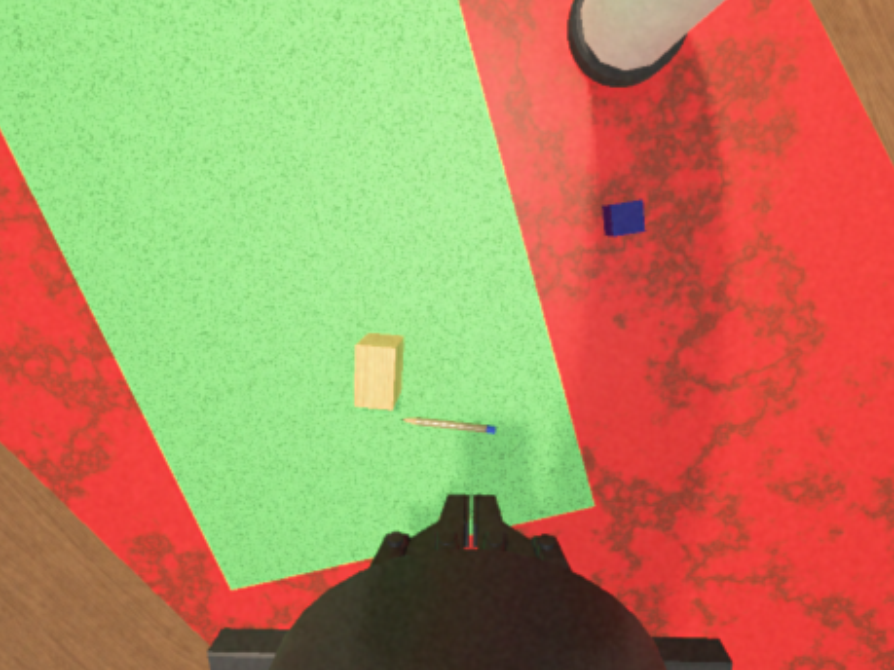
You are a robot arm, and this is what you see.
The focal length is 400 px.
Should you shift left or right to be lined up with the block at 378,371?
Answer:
Left
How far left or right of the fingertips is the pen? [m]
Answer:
Left 0.02m
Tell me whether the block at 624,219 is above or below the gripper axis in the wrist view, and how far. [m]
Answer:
Up 0.10m
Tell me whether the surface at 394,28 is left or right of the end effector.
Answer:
Left
